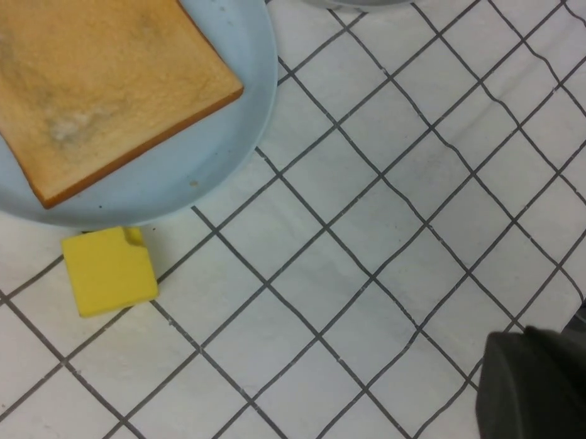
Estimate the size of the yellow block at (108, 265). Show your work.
Real size ≈ 3.6 cm
Edges: (99, 231), (121, 308)
Size in the image = sqrt((121 - 99)^2 + (308 - 231)^2) = 80 px
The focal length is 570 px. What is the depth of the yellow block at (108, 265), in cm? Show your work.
Distance from the camera = focal length * real size / size in the image = 570 * 3.6 / 80 = 25.6 cm
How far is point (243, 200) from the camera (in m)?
0.313
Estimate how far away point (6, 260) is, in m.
0.274
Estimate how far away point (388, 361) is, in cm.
32.0
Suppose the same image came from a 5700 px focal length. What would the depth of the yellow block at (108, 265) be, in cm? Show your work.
Distance from the camera = focal length * real size / size in the image = 5700 * 3.6 / 80 = 256.5 cm
